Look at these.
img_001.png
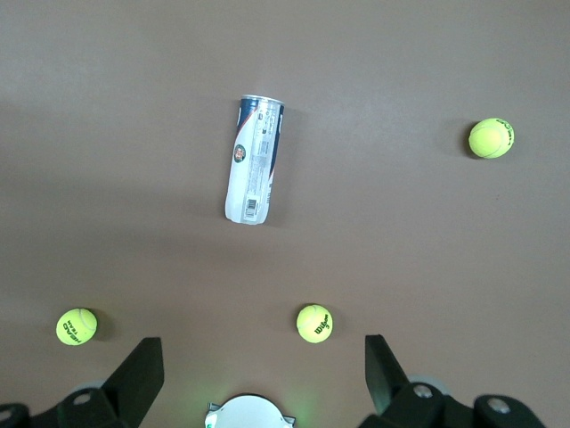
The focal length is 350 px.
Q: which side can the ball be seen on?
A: Right.
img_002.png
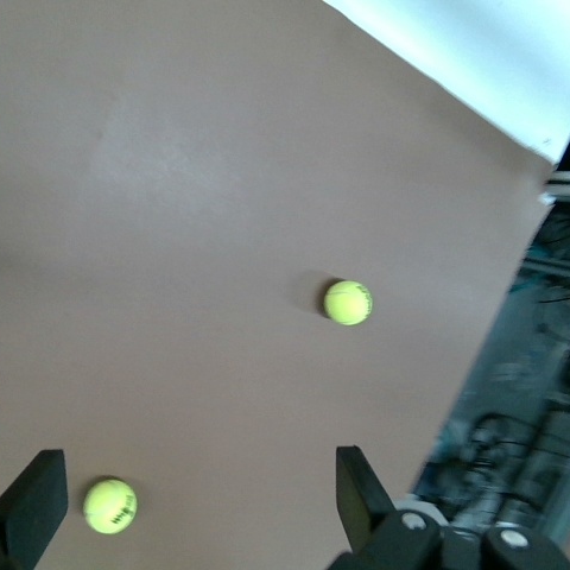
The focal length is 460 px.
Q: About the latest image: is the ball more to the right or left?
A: Left.
